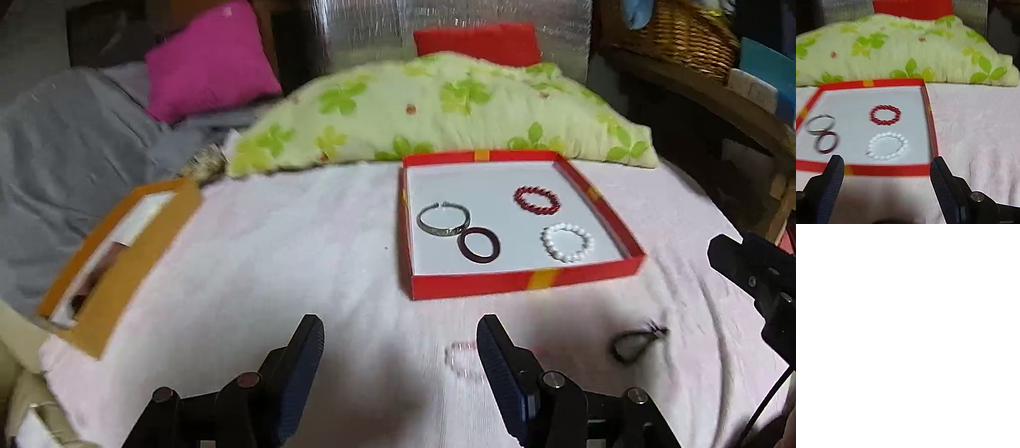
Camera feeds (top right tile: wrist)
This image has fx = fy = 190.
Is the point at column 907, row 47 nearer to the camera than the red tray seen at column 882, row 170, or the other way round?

The red tray seen at column 882, row 170

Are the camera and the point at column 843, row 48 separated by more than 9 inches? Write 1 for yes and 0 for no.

1

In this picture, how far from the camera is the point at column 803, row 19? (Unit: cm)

91.4 centimetres

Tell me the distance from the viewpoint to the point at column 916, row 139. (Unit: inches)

13.0 inches

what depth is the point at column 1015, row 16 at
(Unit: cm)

65.3 centimetres

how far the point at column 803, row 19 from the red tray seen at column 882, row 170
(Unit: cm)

107.7 centimetres

